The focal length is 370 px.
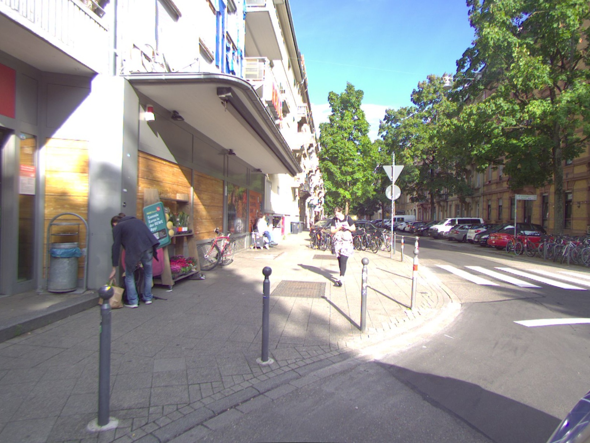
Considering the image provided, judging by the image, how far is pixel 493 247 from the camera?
21444 millimetres

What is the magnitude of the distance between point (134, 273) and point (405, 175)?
34475 millimetres

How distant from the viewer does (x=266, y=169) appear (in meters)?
17.3

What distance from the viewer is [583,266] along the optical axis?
13.3m

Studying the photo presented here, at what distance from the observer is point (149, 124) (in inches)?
272

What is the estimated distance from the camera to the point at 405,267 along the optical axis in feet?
37.6

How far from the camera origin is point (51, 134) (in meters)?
5.79

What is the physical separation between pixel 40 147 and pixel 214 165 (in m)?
5.27

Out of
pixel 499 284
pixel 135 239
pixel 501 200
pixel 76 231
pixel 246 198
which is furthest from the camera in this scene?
pixel 501 200

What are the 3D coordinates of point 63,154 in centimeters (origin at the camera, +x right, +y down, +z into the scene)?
(-368, -103, 586)

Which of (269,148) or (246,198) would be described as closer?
(269,148)

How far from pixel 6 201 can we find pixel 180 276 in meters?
2.98

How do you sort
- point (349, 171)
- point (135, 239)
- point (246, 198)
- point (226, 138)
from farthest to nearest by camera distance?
point (349, 171) → point (246, 198) → point (226, 138) → point (135, 239)

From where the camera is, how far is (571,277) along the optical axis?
1030cm

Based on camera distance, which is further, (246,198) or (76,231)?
(246,198)

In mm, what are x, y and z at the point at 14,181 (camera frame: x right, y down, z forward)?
(-4032, -552, 5308)

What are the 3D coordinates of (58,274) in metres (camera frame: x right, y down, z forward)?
(-3.49, 0.74, 5.44)

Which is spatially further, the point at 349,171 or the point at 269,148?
the point at 349,171

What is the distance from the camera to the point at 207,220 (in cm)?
1036

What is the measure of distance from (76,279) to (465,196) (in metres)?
39.5

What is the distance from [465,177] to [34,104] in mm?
39861

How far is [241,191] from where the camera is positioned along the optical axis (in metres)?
14.0

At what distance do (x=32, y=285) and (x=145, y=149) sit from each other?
2.79 m
